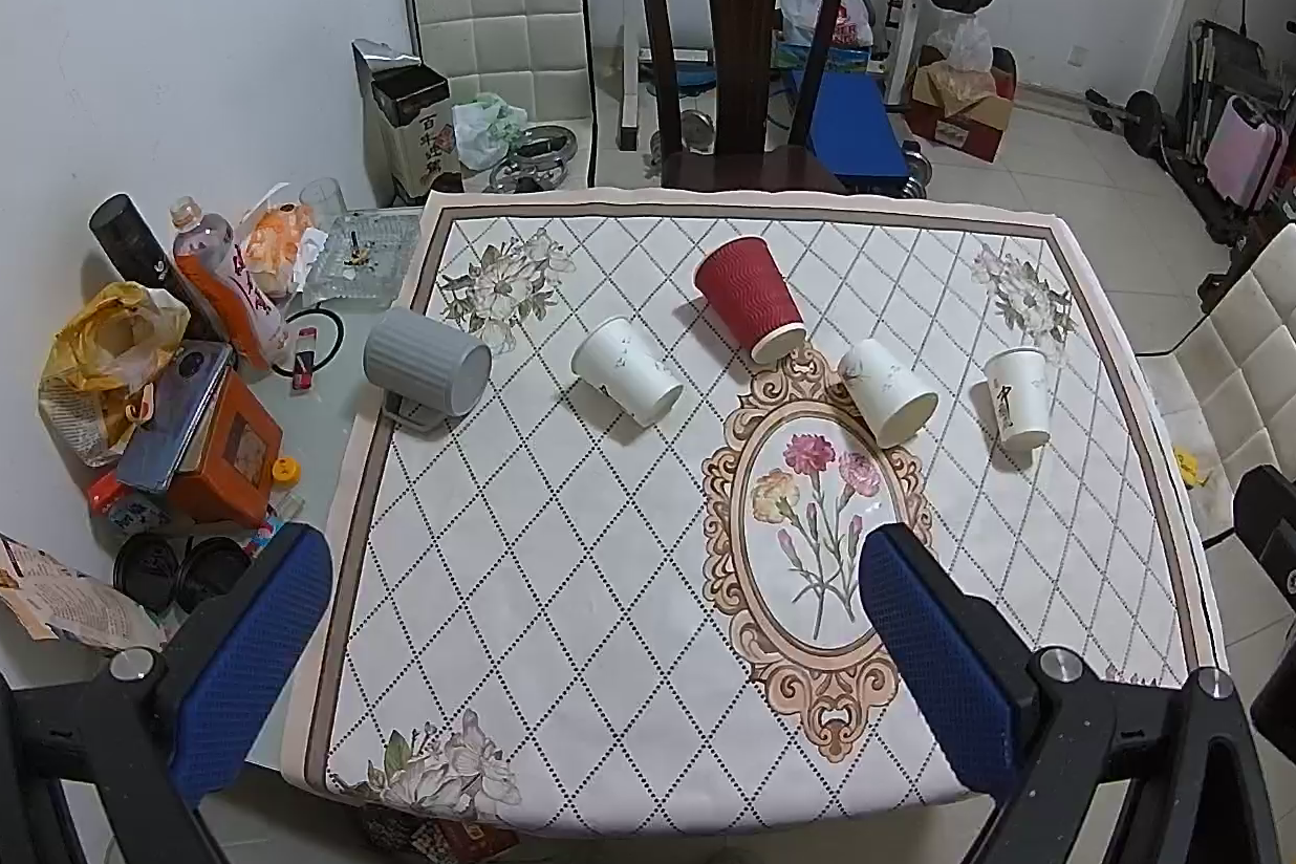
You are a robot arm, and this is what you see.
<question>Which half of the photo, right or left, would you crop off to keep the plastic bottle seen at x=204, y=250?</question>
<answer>right</answer>
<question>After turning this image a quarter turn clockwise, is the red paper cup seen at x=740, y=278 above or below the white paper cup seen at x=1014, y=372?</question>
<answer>above</answer>
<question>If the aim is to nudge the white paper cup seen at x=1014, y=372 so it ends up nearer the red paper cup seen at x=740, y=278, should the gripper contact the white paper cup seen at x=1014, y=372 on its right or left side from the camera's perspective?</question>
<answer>right</answer>
